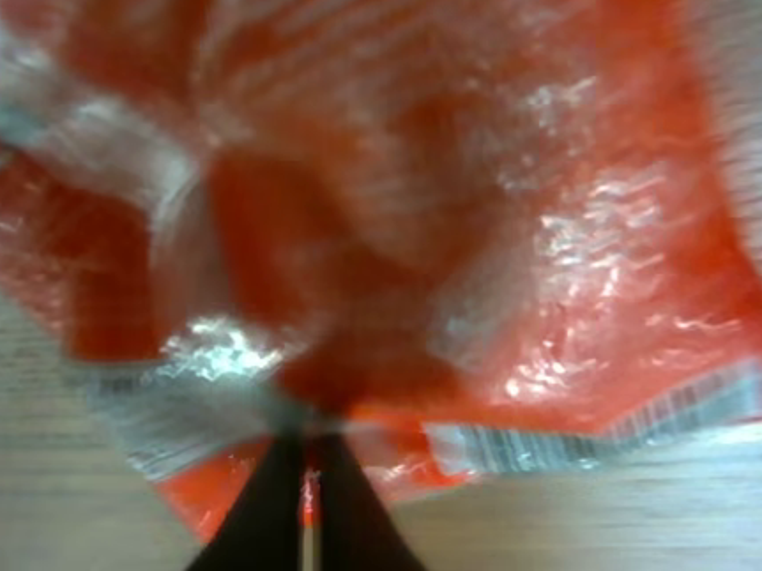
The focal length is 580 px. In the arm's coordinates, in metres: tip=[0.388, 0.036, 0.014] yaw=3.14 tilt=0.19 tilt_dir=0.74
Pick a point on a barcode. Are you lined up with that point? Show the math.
Barcode: pixel (723, 396)
Spot straight below the gripper: (318, 399)
Error right in the picture ~ 0.069 m
Error up in the picture ~ 0.008 m
Picture right, in the arm's axes = (cos(yaw), sin(yaw)) = (cos(3.14), sin(3.14)) = (-1.000, 0.002)
Picture up, in the arm's axes = (-sin(yaw), cos(yaw)) = (-0.002, -1.000)
Move = error right * picture right + error up * picture up = 0.069 * (-1.000, 0.002) + 0.008 * (-0.002, -1.000) = (-0.069, -0.008) m
New position = tip + move = (0.388, 0.036) + (-0.069, -0.008) = (0.319, 0.028) m
Length of the move = sqrt((-0.069)**2 + (-0.008)**2) = 0.069 m
Lined up (within 0.02 m)? 0.069 >= 0.02, so no
